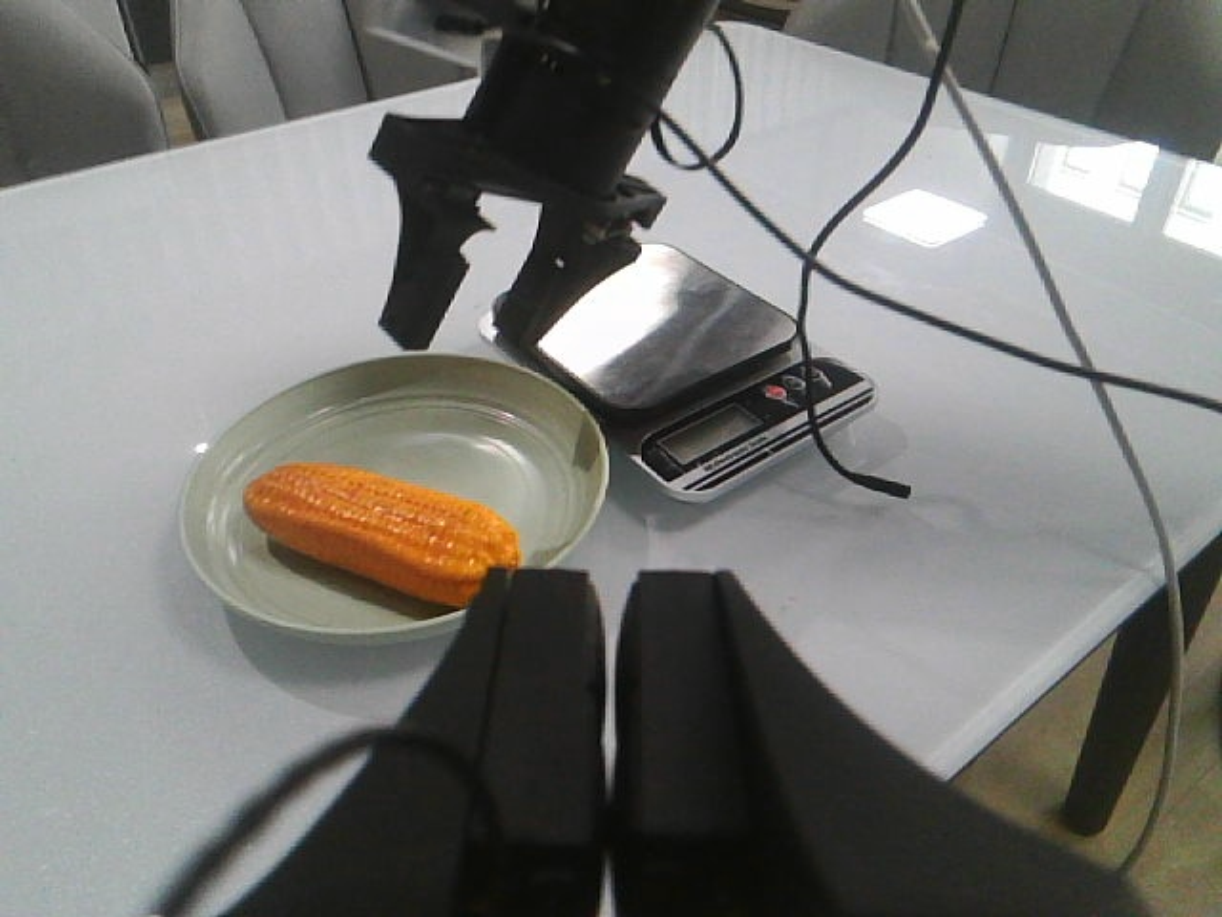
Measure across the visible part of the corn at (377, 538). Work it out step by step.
True size ≈ 4.6 cm
Edges: (365, 580), (396, 479)
Apparent size = √((396 − 365)² + (580 − 479)²) = 106 px
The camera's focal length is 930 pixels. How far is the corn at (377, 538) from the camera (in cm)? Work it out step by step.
Distance = focal length × true size / apparent size = 930 × 4.6 / 106 = 40.4 cm
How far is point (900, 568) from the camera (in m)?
0.43
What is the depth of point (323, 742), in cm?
36.3
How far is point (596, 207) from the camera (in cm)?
38.6
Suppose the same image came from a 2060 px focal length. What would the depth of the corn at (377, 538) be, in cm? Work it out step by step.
Distance = focal length × true size / apparent size = 2060 × 4.6 / 106 = 89.4 cm
